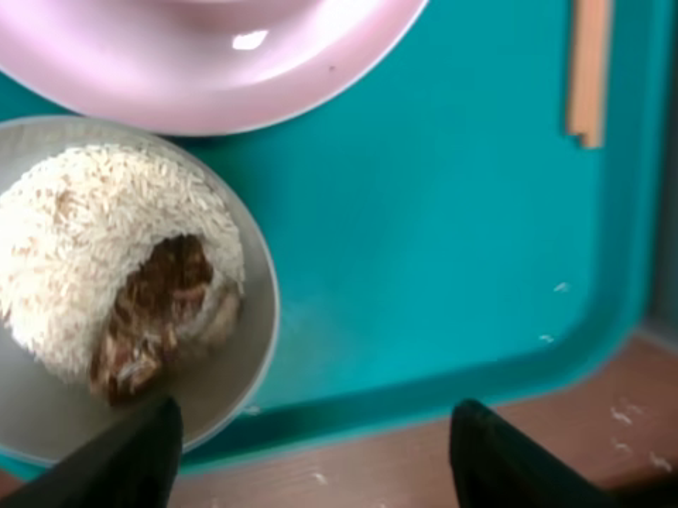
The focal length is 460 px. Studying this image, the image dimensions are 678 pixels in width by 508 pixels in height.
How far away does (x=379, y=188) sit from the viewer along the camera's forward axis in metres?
0.196

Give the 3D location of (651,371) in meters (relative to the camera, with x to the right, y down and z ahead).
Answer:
(0.172, 0.065, 0.258)

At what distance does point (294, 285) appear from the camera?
202 millimetres

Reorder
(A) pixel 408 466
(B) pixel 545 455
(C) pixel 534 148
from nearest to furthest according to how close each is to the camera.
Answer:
(B) pixel 545 455
(C) pixel 534 148
(A) pixel 408 466

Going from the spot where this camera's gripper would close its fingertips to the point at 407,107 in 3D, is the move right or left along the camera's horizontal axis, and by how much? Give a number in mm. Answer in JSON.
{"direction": "right", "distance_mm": 33}

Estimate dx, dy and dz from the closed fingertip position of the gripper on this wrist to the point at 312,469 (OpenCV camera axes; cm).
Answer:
(-0.8, 7.7, 14.1)

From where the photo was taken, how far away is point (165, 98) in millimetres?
159

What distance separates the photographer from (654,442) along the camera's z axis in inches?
10.82

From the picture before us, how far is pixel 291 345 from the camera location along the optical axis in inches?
8.29

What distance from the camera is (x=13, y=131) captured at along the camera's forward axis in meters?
0.131

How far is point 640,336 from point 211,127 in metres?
0.231

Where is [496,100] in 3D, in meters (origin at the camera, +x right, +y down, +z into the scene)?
(0.065, -0.064, 0.194)

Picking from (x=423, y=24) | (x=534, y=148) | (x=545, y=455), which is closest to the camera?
(x=545, y=455)

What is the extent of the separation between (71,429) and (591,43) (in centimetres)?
25.1

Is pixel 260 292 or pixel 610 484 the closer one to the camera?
pixel 260 292

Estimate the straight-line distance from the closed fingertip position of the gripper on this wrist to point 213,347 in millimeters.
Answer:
92

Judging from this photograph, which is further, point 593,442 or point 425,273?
point 593,442

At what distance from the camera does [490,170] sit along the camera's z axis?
0.203 m

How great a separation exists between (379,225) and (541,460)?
140 mm

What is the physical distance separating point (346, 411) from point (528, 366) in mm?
94

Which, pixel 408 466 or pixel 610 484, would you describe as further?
pixel 610 484

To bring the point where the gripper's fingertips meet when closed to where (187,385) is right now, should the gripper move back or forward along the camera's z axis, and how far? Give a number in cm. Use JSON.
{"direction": "forward", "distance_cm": 8.1}

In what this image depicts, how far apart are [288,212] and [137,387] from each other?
0.301 feet

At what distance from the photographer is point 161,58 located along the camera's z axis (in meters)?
0.163

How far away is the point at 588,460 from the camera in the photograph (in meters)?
0.270

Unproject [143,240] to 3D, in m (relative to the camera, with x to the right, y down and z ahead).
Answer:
(-0.071, -0.005, 0.162)

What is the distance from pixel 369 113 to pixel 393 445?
0.547 feet
